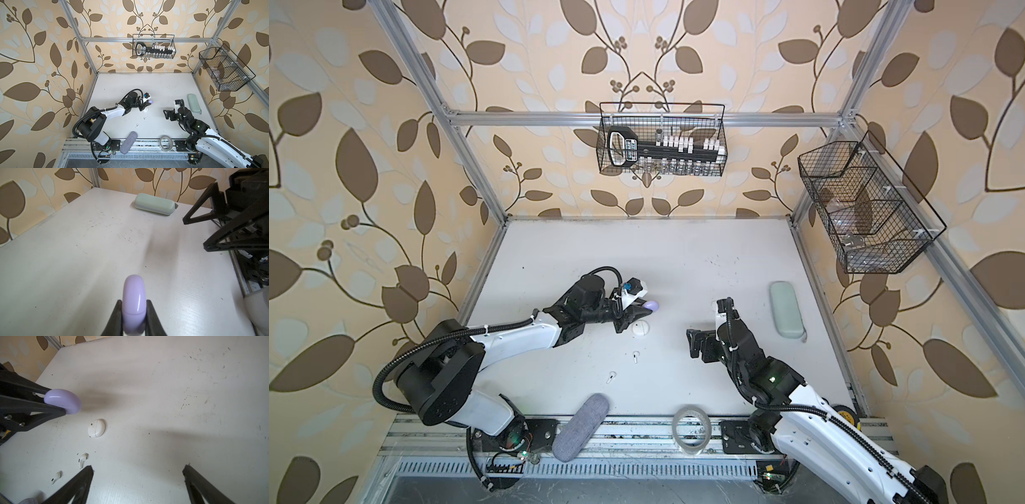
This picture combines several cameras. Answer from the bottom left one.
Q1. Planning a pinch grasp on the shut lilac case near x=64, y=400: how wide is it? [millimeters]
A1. 27 mm

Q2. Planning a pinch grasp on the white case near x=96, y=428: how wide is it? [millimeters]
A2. 49 mm

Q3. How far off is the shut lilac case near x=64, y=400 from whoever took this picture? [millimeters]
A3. 140 mm

